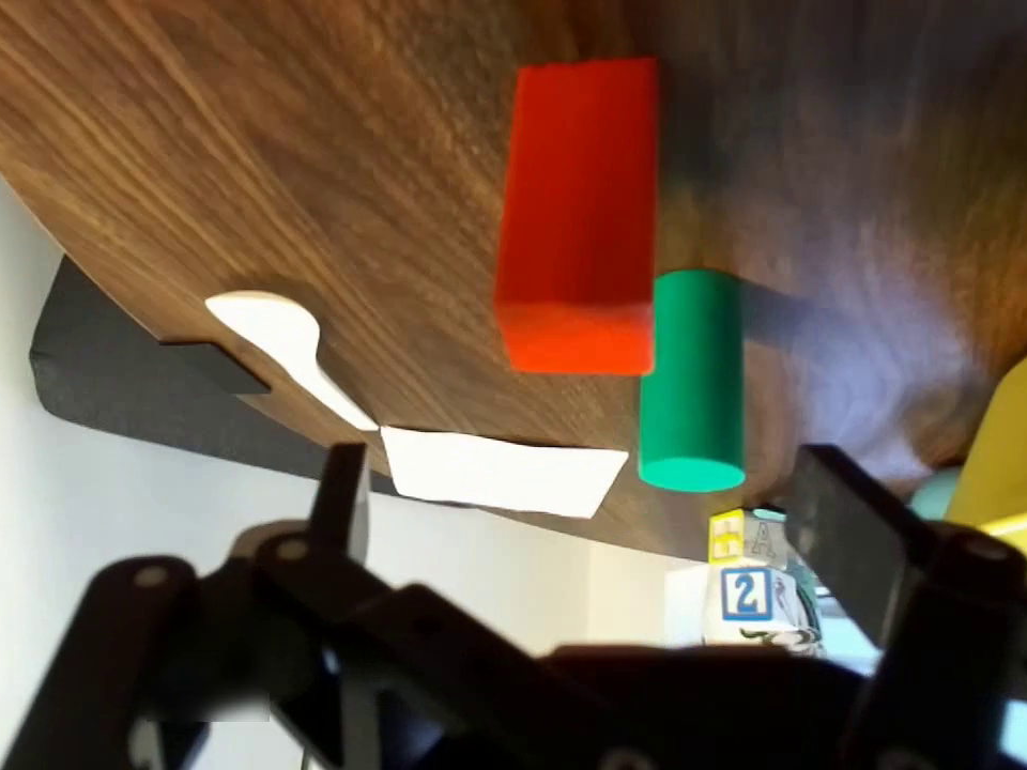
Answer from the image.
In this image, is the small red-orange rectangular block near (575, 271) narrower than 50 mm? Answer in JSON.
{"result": true}
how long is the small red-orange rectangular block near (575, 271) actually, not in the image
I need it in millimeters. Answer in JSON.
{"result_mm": 66}
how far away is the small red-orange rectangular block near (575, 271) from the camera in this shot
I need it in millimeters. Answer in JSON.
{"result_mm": 150}
